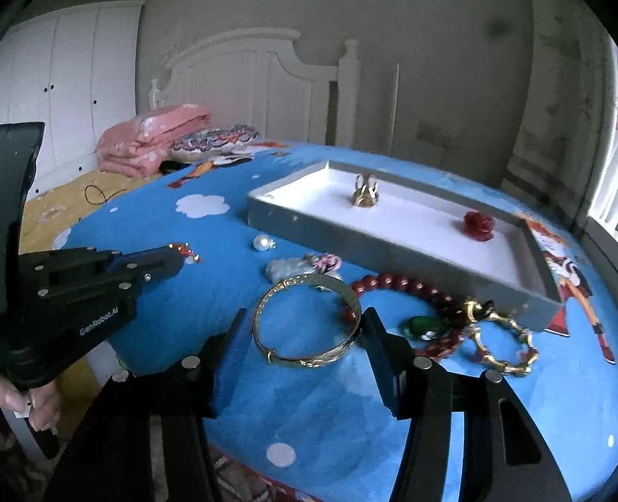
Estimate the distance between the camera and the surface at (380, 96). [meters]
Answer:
0.848
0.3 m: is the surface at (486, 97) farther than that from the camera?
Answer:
Yes
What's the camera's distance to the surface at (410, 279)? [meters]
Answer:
0.175
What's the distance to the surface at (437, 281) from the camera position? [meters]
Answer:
0.163
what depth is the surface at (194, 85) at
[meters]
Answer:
1.154
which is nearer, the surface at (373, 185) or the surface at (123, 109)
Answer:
surface at (373, 185)
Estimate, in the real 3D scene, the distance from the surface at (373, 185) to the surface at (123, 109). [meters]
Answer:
2.368
